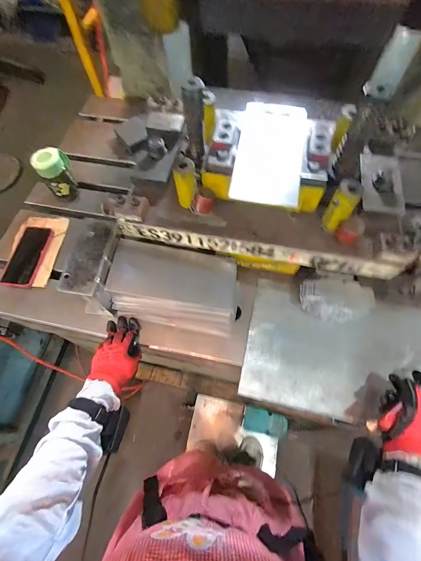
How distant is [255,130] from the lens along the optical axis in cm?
58.7

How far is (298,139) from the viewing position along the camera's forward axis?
583mm

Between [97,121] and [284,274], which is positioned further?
[97,121]

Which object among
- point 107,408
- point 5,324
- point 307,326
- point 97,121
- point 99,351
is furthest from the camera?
point 97,121

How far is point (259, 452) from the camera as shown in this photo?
1.184m

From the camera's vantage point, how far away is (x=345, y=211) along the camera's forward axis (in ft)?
1.648

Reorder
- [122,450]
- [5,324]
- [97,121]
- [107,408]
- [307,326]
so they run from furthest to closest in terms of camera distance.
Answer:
[122,450] → [97,121] → [5,324] → [307,326] → [107,408]

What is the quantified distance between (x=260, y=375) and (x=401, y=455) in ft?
0.814

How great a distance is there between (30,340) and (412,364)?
4.786 ft

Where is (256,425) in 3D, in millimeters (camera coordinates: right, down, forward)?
(195, 616, 1170)

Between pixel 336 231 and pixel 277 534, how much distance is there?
0.514 meters

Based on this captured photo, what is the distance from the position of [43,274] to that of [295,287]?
1.982 ft

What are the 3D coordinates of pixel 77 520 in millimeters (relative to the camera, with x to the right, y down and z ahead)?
(-173, 313, 360)

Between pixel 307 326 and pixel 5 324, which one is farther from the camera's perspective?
pixel 5 324

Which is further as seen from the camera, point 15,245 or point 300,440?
point 300,440

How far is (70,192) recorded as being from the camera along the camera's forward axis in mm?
771

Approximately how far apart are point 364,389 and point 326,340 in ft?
0.375

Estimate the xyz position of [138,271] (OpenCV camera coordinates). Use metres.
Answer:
(-0.155, -0.020, 0.593)

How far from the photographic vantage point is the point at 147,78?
892 mm

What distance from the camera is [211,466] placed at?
1.727 feet

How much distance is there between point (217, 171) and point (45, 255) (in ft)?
1.573

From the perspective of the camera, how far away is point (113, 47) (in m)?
0.843

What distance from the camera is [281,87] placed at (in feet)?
5.600
